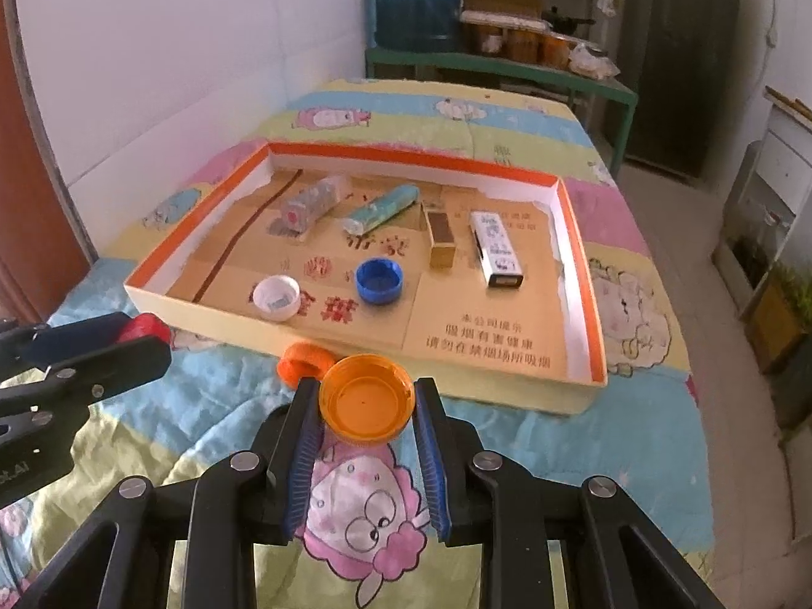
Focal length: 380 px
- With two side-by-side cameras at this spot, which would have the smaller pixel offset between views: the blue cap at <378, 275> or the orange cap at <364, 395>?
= the blue cap
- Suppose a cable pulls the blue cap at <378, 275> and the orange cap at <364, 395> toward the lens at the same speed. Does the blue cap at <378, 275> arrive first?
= no
